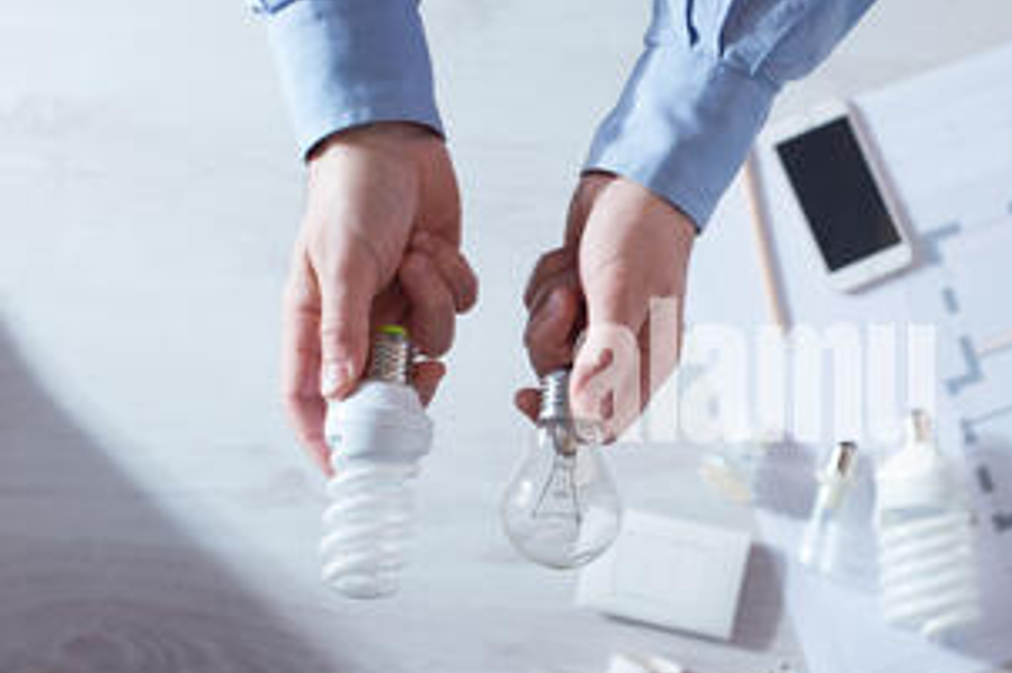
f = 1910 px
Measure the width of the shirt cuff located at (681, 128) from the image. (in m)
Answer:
0.104 m
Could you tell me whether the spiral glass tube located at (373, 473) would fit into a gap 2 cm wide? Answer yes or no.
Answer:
No
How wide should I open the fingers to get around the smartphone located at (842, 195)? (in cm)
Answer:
6.2 cm
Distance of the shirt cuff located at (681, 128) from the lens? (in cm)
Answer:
114.6 cm
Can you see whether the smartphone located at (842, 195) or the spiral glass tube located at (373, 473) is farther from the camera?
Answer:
The smartphone
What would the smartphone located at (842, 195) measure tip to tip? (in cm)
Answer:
12.5 cm
